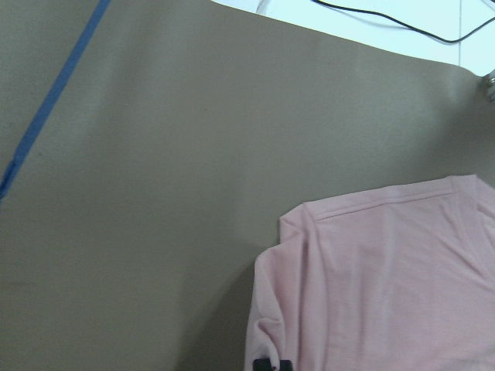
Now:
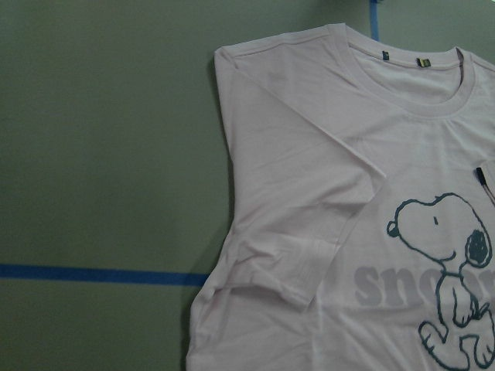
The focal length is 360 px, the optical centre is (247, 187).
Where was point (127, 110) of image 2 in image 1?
[170, 283]
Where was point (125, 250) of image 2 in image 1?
out of view
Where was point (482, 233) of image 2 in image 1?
out of view
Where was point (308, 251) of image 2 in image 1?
out of view
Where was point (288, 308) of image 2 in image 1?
out of view
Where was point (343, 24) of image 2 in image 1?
[474, 176]
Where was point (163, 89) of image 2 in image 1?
[219, 257]
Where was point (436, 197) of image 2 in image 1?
out of view
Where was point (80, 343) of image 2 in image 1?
out of view
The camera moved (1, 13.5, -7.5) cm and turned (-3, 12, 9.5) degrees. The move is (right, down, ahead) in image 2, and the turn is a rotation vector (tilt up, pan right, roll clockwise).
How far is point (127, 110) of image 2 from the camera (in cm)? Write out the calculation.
Match in image 1: (170, 283)
Lens distortion: small
Without the rotation = (170, 283) rotated by (3, -12, -9.5) degrees = (105, 287)
Disparity in y = 287 - 110 = 177 px
Pixels from centre = 287 - 187 = 100 px
Depth = (focal length * move down - pixels from centre * move ahead) / disparity = (360 * 13.5 - 100 * (-7.5)) / 177 = (4860 - (-750)) / 177 = 5610 / 177 = 31.7 cm
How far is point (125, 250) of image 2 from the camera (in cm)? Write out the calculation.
Match in image 1: out of view, so can't triangulate
Depth by eye: about 28.1 cm
